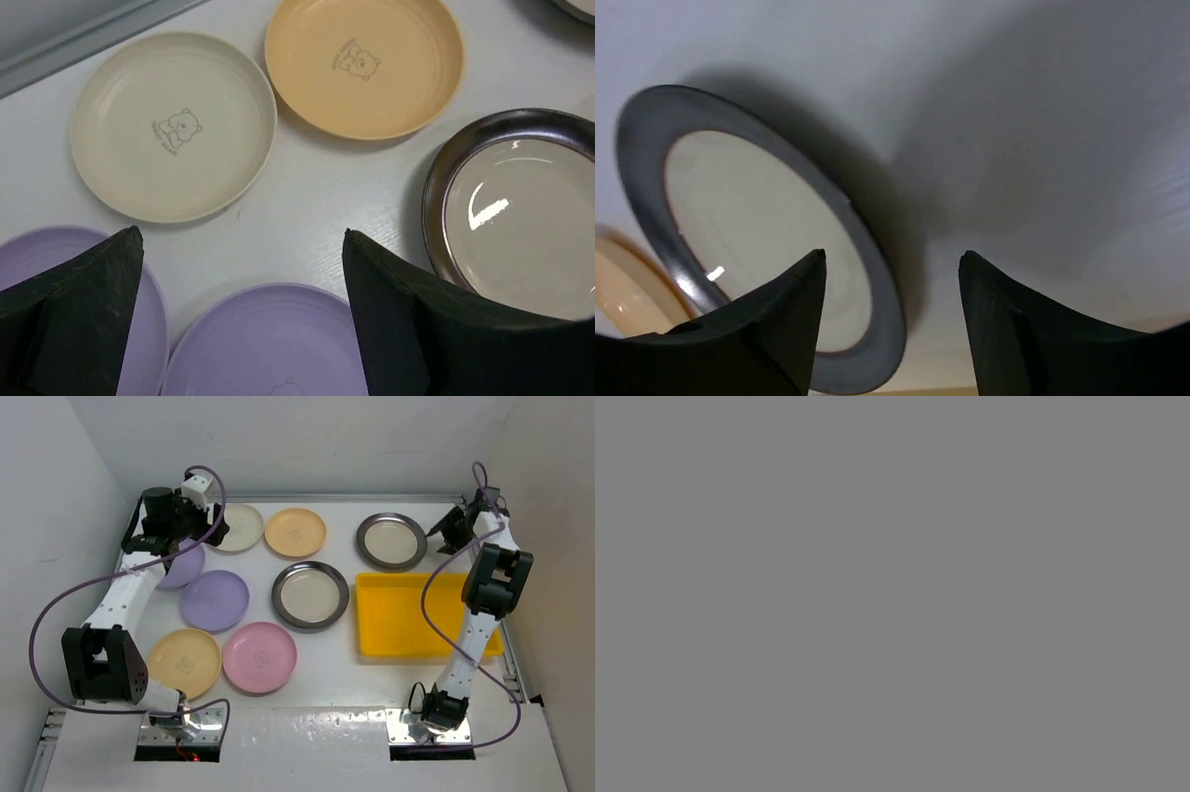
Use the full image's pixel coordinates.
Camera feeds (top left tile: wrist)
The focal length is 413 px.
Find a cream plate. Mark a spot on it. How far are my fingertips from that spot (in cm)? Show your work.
Where the fingertips would meet: at (243, 239), depth ≈ 14.9 cm
Cream plate: at (172, 125), depth ≈ 41.1 cm
Forward = object depth - fingertip depth = 41.1 - 14.9 = 26.2 cm
Right of the fingertips ≈ -8.3 cm
Down from the fingertips ≈ -8.1 cm
Straight-line distance = sqrt(forward^2 + right^2 + down^2) = sqrt(26.2^2 + (-8.3)^2 + (-8.1)^2) = 28.7 cm
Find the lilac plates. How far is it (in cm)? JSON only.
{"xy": [269, 377], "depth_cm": 35.0}
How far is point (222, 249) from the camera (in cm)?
38.2
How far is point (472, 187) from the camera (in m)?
0.393
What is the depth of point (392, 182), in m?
0.397
